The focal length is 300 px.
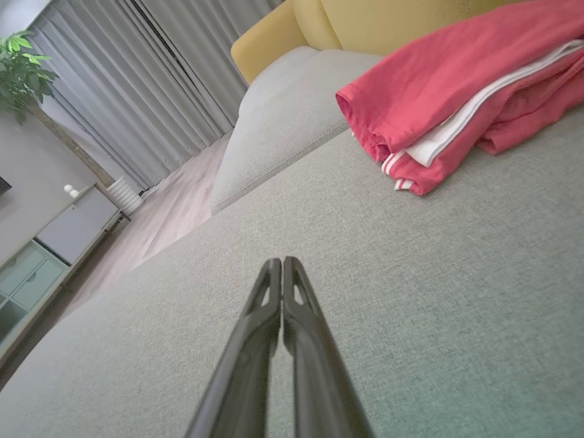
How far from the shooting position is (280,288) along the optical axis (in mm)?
87

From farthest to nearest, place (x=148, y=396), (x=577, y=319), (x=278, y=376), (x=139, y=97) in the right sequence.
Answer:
(x=139, y=97) → (x=148, y=396) → (x=278, y=376) → (x=577, y=319)

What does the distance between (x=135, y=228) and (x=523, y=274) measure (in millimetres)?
2877

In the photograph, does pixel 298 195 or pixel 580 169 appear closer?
pixel 580 169

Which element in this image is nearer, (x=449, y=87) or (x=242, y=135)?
(x=449, y=87)

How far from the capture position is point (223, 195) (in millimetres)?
666

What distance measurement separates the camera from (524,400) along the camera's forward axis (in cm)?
11.7

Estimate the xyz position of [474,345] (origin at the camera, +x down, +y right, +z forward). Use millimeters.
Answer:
(60, 86, 139)

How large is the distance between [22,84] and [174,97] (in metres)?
1.395

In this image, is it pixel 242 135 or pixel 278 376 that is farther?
pixel 242 135

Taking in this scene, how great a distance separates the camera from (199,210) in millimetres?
1918

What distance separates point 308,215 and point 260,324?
0.220 meters

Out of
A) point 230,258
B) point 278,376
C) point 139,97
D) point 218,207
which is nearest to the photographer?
point 278,376

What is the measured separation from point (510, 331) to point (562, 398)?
3.1 centimetres

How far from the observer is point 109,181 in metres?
3.177

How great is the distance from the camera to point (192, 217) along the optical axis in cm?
189.1

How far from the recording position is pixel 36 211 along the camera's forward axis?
245.6 centimetres

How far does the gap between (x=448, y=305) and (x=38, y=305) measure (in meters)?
2.423

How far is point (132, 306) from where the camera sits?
1.187ft

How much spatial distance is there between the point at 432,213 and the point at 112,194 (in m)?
3.431

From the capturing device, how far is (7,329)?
1.649 metres

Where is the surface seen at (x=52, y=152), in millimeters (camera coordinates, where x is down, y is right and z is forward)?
(-686, -2444, 2964)

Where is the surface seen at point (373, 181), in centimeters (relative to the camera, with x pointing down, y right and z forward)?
(-3.3, 7.3, 27.4)
